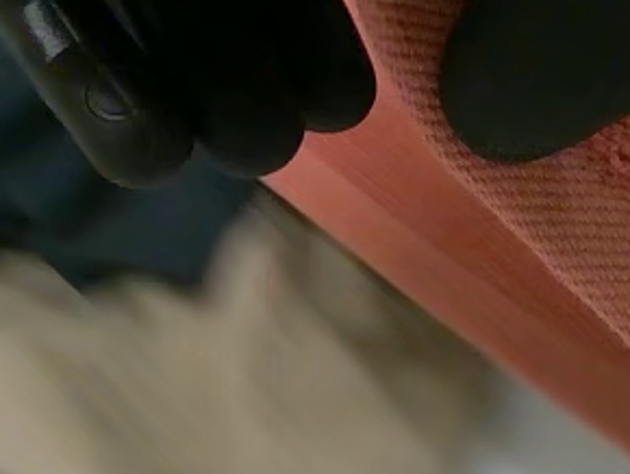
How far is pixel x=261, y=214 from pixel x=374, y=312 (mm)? Approximately 48 millimetres.
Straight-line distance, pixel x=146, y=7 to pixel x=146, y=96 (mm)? I get 13 millimetres.
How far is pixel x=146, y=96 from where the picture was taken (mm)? Approximately 112 millimetres.
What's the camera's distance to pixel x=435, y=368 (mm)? 240 millimetres or so.
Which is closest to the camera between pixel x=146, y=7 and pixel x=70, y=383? Going with pixel x=146, y=7.
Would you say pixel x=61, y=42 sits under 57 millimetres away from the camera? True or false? false
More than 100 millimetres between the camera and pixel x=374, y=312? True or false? true
